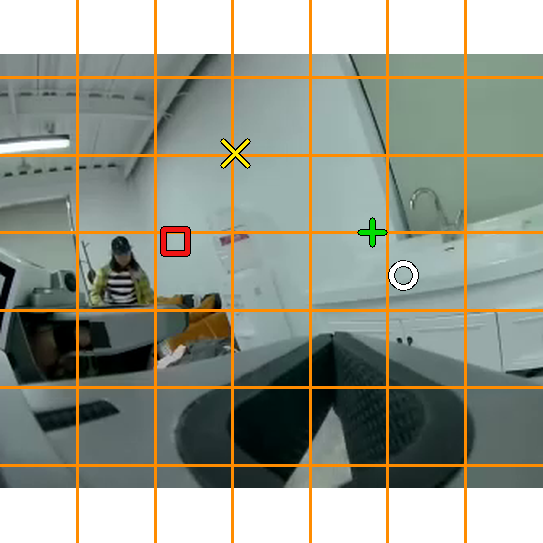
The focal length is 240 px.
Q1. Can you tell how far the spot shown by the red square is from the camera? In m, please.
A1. 3.135 metres.

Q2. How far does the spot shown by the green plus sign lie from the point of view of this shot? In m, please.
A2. 1.202 metres.

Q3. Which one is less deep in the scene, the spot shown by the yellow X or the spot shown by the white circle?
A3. The spot shown by the white circle.

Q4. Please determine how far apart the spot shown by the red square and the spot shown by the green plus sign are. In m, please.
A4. 2.616 metres.

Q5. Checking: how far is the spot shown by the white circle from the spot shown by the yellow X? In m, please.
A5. 1.631 metres.

